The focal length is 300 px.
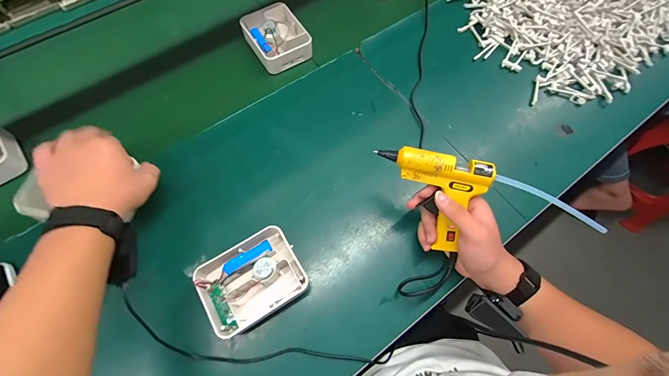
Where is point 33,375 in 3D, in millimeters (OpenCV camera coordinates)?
(-229, 143, 230)

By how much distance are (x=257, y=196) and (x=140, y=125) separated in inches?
10.27

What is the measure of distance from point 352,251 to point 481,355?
0.27m

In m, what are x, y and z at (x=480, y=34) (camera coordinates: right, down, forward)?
(0.292, -0.305, 0.605)

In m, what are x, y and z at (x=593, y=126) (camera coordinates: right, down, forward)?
(0.464, -0.111, 0.543)

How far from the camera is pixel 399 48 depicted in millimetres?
580

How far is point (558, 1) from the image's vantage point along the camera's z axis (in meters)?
0.62

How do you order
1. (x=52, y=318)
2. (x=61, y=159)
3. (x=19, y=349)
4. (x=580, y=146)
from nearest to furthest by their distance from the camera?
(x=19, y=349) < (x=52, y=318) < (x=61, y=159) < (x=580, y=146)

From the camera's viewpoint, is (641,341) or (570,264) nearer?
(641,341)

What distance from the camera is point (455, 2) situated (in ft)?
2.14

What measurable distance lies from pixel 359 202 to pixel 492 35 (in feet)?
1.43

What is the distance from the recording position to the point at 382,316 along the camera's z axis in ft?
1.35

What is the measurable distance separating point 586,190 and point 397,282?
3.600 feet

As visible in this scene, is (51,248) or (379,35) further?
(379,35)

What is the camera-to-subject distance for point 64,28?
653mm

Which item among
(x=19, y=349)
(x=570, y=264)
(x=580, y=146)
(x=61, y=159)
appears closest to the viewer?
(x=19, y=349)

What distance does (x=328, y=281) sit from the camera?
429mm

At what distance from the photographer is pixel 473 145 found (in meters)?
0.52

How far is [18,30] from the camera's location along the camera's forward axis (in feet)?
2.03

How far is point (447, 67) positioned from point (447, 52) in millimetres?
36

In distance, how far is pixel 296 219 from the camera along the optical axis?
0.47 metres

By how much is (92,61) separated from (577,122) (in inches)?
40.41

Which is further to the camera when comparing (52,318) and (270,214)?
(270,214)
